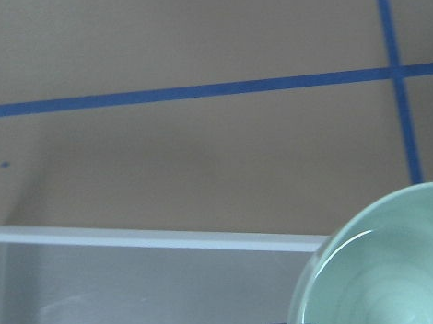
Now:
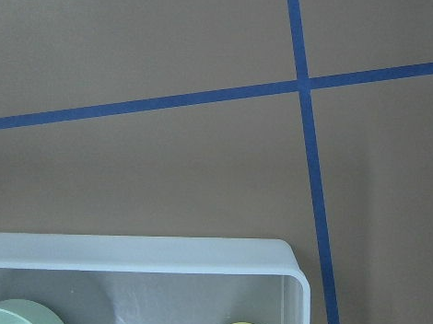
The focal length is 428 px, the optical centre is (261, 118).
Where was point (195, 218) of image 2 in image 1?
[279, 214]
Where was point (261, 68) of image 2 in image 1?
[351, 54]
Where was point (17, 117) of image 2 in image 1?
[81, 98]
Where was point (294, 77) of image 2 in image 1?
[386, 65]
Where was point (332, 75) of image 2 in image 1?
[425, 64]
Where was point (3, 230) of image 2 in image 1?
[54, 226]
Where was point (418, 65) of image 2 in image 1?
out of view
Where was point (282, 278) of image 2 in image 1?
hidden
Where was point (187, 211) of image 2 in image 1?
[270, 206]
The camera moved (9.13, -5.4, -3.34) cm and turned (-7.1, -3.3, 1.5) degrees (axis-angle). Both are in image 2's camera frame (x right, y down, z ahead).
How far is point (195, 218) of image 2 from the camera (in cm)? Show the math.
In image 1: (279, 214)
Lens distortion: small
Without the rotation = (279, 214) rotated by (7.1, 3.3, -1.5) degrees = (305, 159)
Disparity in x = 305 - 195 = 110 px
Pixels from centre = 305 - 261 = 44 px
Depth = (focal length × move right - pixels from centre × move ahead) / disparity = (428 × 9.13 - 44 × (-3.34)) / 110 = (3907.64 - (-146.96)) / 110 = 4054.6 / 110 = 36.9 cm
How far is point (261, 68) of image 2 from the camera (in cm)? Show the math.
In image 1: (351, 54)
Lens distortion: small
Without the rotation = (351, 54) rotated by (7.1, 3.3, -1.5) degrees = (377, -6)
Disparity in x = 377 - 261 = 116 px
Pixels from centre = 377 - 261 = 116 px
Depth = (focal length × move right - pixels from centre × move ahead) / disparity = (428 × 9.13 - 116 × (-3.34)) / 116 = (3907.64 - (-387.44)) / 116 = 4295.08 / 116 = 37.0 cm
